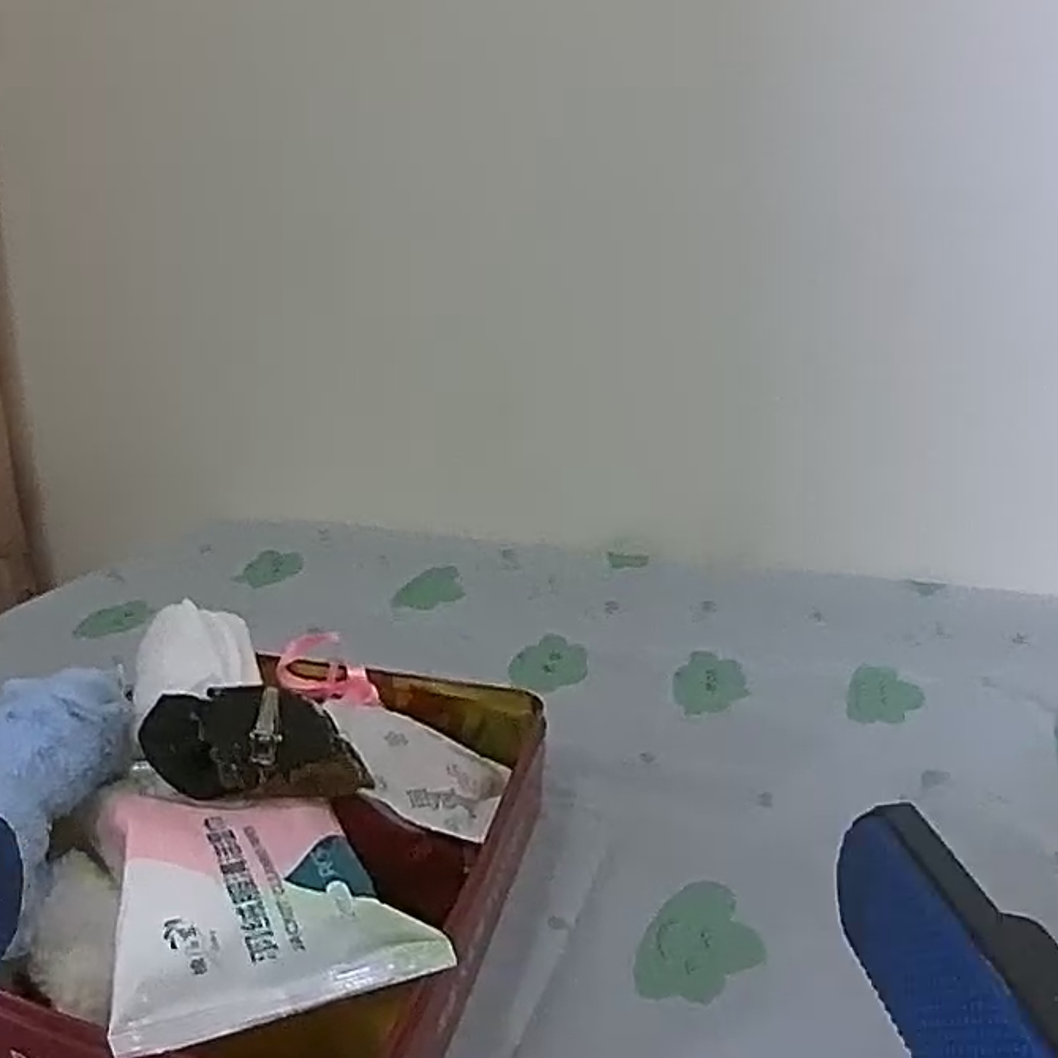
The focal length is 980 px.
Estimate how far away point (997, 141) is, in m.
0.502
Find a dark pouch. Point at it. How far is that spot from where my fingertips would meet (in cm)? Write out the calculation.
Where the fingertips would meet: pixel (437, 796), depth ≈ 12.9 cm
Dark pouch: pixel (228, 742), depth ≈ 29.1 cm
Forward = object depth − fingertip depth = 29.1 − 12.9 = 16.2 cm
Right of the fingertips ≈ -6.3 cm
Down from the fingertips ≈ 3.0 cm
Distance = √(forward² + right² + down²) = √(16.2² + (-6.3)² + 3.0²) = 17.6 cm
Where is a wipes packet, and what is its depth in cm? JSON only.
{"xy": [255, 914], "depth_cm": 24.3}
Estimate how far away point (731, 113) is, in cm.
57.1
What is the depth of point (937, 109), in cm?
51.2
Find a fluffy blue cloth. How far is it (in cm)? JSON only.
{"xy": [43, 742], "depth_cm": 28.8}
